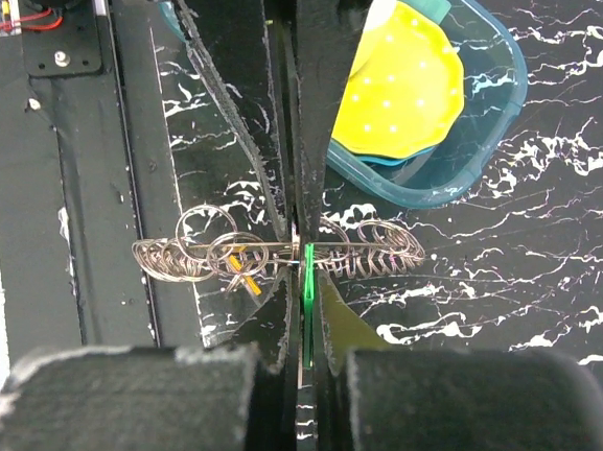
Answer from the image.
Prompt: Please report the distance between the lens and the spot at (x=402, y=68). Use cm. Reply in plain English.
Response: 45.9 cm.

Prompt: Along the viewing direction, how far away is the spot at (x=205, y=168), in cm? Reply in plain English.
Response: Roughly 42.5 cm.

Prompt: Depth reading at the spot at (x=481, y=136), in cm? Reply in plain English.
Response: That's 42.7 cm.

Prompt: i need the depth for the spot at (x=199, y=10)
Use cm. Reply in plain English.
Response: About 8.2 cm.

